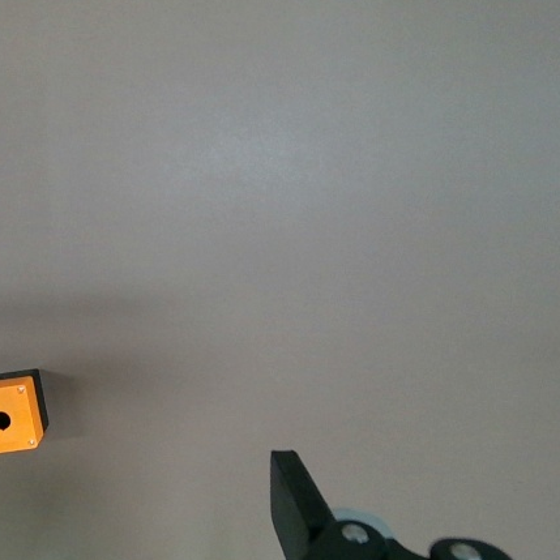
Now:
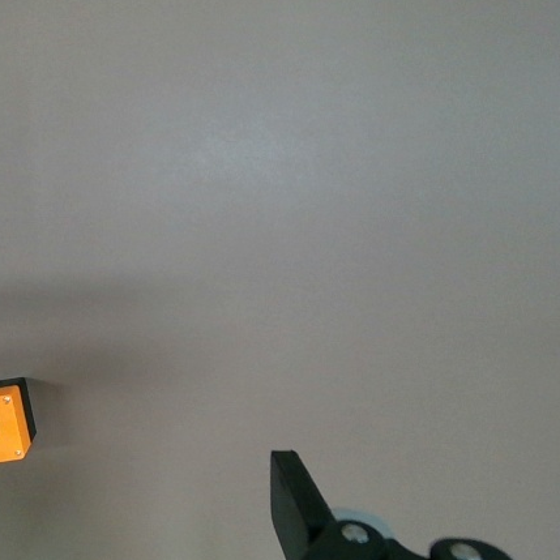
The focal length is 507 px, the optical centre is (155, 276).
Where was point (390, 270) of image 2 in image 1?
[401, 266]
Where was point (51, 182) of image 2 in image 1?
[67, 176]
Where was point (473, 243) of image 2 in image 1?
[483, 240]
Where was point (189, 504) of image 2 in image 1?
[199, 497]
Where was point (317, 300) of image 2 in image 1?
[328, 296]
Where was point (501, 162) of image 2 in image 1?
[512, 160]
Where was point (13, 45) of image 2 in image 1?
[31, 43]
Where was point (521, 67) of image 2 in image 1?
[532, 65]
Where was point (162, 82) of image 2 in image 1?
[176, 80]
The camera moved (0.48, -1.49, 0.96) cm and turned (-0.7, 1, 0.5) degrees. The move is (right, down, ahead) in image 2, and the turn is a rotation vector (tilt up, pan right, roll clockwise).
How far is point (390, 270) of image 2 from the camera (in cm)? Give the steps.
Same point in image 1: (401, 266)
Lens distortion: small
Corrected for the turn = (401, 266) rotated by (0.7, -1, -0.5) degrees = (390, 258)
Parallax in y = 258 - 270 = -12 px
Pixels from centre = 258 - 276 = -18 px
Depth = (focal length * move down - pixels from centre * move ahead) / parallax = (507 * (-1.49) - (-18) * 0.96) / (-12) = (-755.43 - (-17.28)) / (-12) = -738.15 / (-12) = 61.5 cm
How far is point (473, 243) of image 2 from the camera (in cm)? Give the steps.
Same point in image 1: (483, 240)
Lens distortion: small
Corrected for the turn = (483, 240) rotated by (0.7, -1, -0.5) degrees = (471, 231)
Parallax in y = 231 - 243 = -12 px
Pixels from centre = 231 - 276 = -45 px
Depth = (focal length * move down - pixels from centre * move ahead) / parallax = (507 * (-1.49) - (-45) * 0.96) / (-12) = (-755.43 - (-43.2)) / (-12) = -712.23 / (-12) = 59.4 cm
